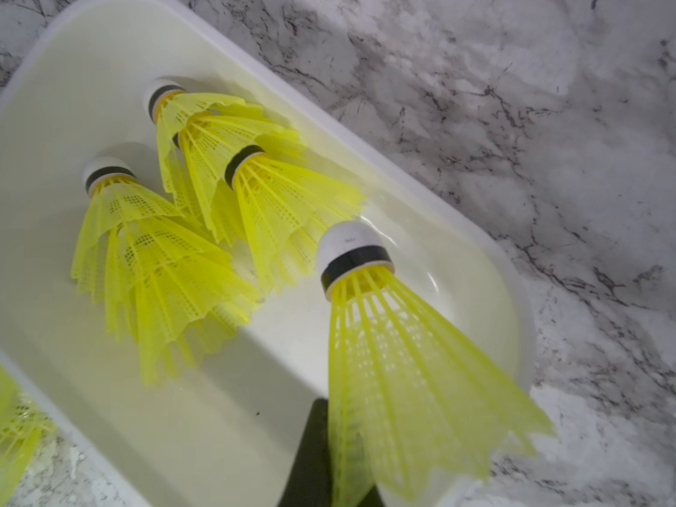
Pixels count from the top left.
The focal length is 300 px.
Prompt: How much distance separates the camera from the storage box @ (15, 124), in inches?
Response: 5.5 in

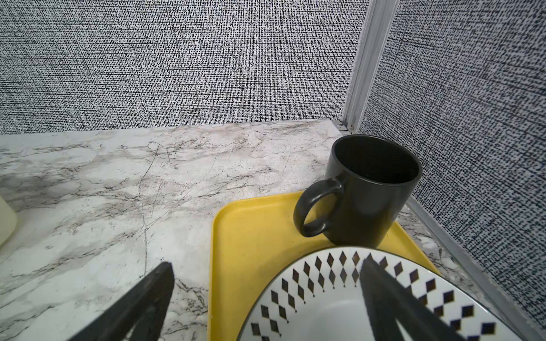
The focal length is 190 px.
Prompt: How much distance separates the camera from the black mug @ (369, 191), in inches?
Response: 6.6 in

